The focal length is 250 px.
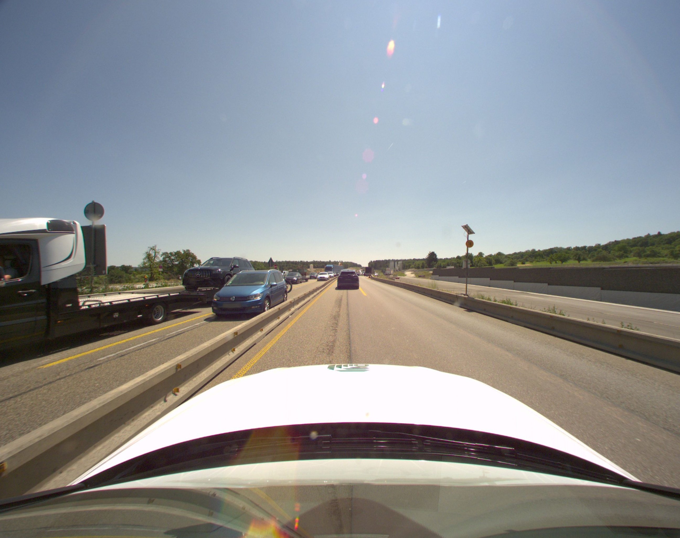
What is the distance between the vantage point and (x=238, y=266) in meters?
13.6

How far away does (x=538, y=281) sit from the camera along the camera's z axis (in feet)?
167

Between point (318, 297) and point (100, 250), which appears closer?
point (100, 250)

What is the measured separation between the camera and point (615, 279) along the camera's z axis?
35903 millimetres

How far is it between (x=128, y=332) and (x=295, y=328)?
4.36 meters

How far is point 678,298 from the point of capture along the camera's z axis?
2879cm

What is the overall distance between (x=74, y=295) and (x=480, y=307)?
38.5ft

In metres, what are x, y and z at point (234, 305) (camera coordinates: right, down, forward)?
(-3.83, 1.29, 8.81)

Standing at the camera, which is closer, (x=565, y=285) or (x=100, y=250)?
(x=100, y=250)

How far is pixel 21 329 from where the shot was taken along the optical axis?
4.47 metres

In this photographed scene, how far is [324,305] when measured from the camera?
1111 cm

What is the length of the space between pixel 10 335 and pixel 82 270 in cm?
155

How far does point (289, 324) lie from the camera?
7295 millimetres

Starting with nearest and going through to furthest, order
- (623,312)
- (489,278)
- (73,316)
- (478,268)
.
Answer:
(73,316), (623,312), (489,278), (478,268)

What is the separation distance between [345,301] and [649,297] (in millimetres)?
42562

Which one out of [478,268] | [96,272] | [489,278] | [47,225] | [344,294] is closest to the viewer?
[47,225]

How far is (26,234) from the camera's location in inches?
184

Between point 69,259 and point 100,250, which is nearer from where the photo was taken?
point 69,259

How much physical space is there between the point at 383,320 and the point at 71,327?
291 inches

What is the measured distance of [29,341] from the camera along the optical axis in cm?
465

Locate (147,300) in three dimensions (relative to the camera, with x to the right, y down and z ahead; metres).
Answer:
(-5.63, 0.92, 7.26)

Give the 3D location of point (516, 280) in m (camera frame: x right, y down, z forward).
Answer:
(38.90, 2.82, 57.62)

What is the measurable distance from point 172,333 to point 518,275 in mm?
66296
